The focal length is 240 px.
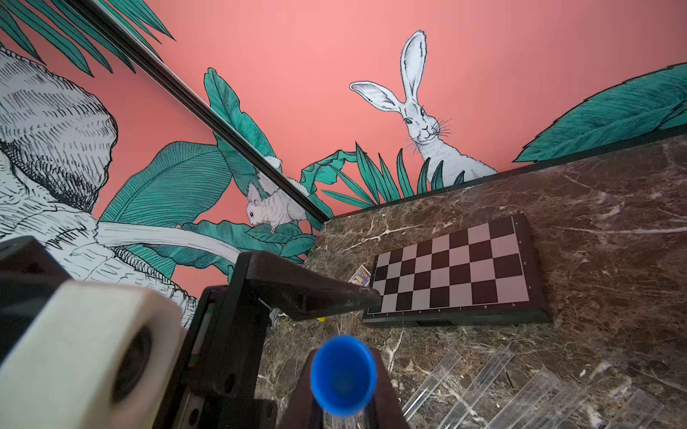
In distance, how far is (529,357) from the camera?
0.279 meters

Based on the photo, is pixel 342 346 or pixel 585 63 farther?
pixel 585 63

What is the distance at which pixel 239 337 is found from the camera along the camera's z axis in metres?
0.129

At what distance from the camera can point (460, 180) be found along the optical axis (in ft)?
1.802

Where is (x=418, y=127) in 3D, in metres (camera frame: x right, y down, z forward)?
(0.163, -0.180, 0.500)

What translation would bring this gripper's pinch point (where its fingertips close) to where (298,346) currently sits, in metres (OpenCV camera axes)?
(-0.105, 0.241, 0.504)

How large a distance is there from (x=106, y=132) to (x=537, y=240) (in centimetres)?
94.8

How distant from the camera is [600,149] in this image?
35.8 cm

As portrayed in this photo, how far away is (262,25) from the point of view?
0.481 metres

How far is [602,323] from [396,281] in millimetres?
261

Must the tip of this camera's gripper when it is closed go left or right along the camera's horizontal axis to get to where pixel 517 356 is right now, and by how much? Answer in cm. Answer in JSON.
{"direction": "right", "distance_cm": 21.3}

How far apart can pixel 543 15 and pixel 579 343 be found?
0.370 m

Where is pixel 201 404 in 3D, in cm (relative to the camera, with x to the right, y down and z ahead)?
(-6.6, 8.2, 11.5)

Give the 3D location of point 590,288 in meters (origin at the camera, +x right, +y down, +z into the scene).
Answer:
(0.288, 0.073, 0.275)

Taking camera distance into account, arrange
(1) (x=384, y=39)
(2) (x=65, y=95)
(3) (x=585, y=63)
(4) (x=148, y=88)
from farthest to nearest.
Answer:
(4) (x=148, y=88)
(2) (x=65, y=95)
(1) (x=384, y=39)
(3) (x=585, y=63)

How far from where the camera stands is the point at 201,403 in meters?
0.115

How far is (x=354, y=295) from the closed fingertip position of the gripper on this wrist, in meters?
0.049

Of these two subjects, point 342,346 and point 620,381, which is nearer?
point 342,346

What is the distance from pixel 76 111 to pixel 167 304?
2.671ft

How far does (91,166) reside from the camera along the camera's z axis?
585 mm

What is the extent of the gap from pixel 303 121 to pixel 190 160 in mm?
372

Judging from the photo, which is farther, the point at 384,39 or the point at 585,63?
the point at 384,39

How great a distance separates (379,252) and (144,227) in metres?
0.615

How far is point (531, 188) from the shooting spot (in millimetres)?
397

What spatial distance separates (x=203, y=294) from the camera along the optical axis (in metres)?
0.143

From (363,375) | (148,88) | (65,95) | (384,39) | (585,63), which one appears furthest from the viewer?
(148,88)

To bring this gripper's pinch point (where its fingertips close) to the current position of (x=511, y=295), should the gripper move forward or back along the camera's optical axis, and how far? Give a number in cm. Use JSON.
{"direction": "forward", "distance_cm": 20.7}
